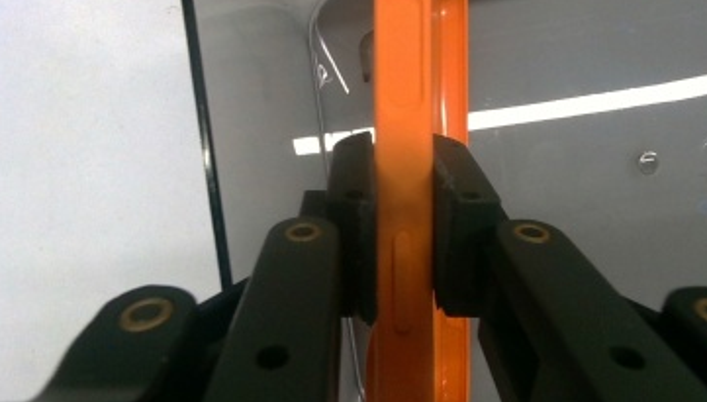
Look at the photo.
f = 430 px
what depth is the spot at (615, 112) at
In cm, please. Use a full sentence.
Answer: The spot at (615, 112) has a depth from the camera of 14.7cm.
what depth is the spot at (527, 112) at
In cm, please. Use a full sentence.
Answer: The spot at (527, 112) has a depth from the camera of 15.1cm.
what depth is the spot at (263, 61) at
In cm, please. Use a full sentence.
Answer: The spot at (263, 61) has a depth from the camera of 16.0cm.
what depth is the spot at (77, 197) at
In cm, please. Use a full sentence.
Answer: The spot at (77, 197) has a depth from the camera of 17.0cm.
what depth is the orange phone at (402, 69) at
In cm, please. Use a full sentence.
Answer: The orange phone at (402, 69) has a depth from the camera of 9.4cm.
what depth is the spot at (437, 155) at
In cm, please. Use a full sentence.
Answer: The spot at (437, 155) has a depth from the camera of 10.1cm.
